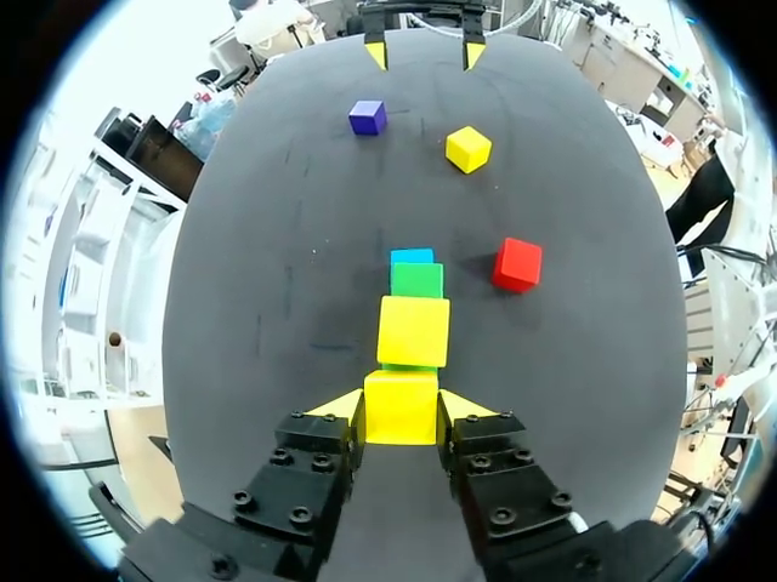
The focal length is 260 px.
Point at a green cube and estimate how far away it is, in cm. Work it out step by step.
Position in the image: (414, 279)
Endpoints: (391, 280), (442, 280)
Size in pixels = 442 - 391 = 51 px
Real size ≈ 2.9 cm
Depth = focal length * real size / size in pixels = 260 * 2.9 / 51 = 14.8 cm
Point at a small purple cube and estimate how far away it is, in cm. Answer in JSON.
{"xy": [368, 114], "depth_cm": 21.8}
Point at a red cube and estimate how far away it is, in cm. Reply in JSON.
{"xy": [519, 260], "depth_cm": 17.3}
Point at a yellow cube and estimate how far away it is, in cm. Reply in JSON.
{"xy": [468, 148], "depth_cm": 19.6}
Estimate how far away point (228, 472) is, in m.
0.187
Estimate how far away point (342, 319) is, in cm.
20.9
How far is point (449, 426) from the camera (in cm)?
8.5
